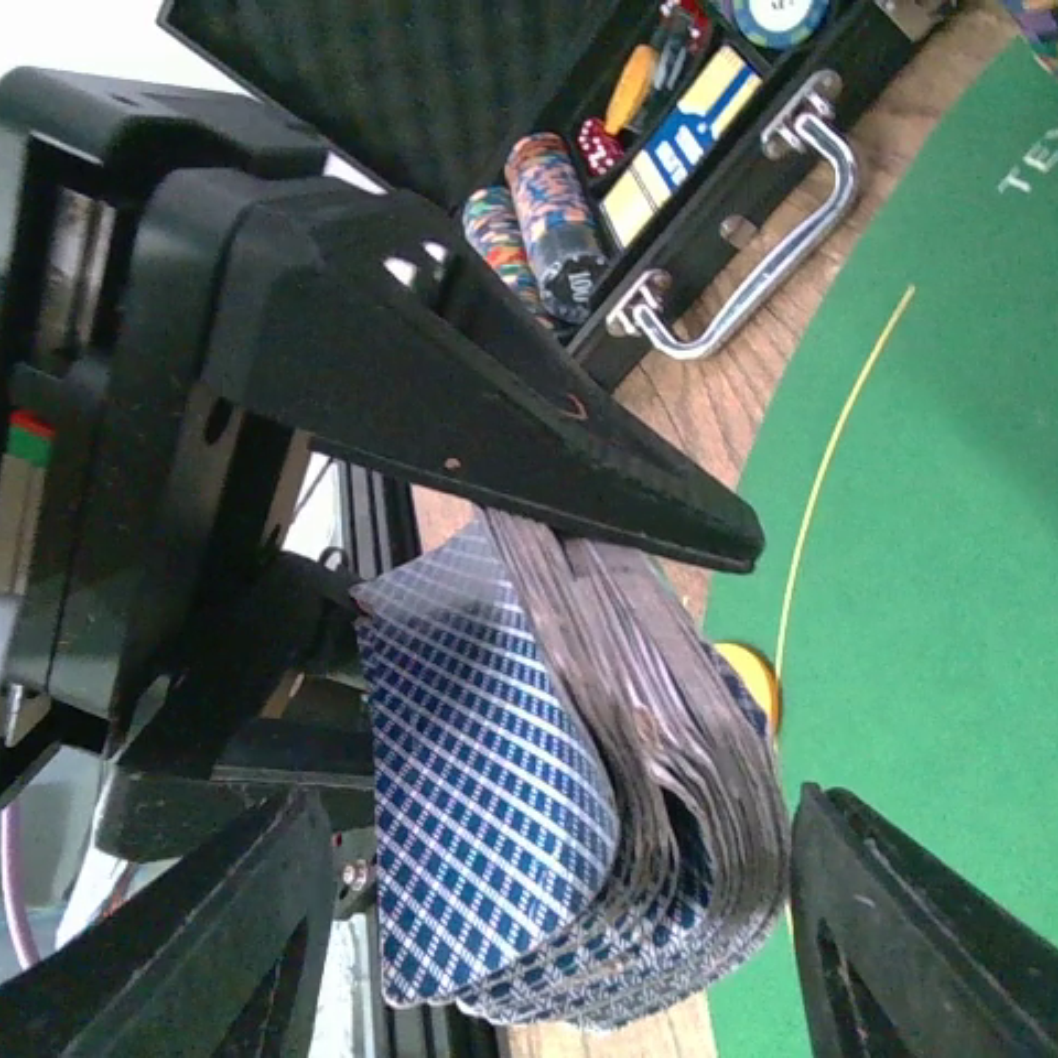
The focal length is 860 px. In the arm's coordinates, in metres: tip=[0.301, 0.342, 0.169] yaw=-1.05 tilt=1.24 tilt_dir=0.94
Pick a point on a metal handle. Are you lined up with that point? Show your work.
Metal handle: at (801, 126)
Spot straight below the gripper: (563, 839)
Gap right in the picture ~ -0.004 m
Gap up in the picture ~ 0.278 m
Picture right, in the arm's axes = (cos(yaw), sin(yaw)) = (cos(-1.05), sin(-1.05)) = (0.498, -0.867)
Picture up, in the arm's axes = (-sin(yaw), cos(yaw)) = (0.867, 0.498)
Move = gap right * picture right + gap up * picture up = -0.004 * (0.498, -0.867) + 0.278 * (0.867, 0.498) = (0.239, 0.142) m
New position = tip + move = (0.301, 0.342) + (0.239, 0.142) = (0.540, 0.484) m
Length of the move = sqrt(0.239**2 + 0.142**2) = 0.278 m
Lined up (within 0.02 m)? 0.278 >= 0.02, so no
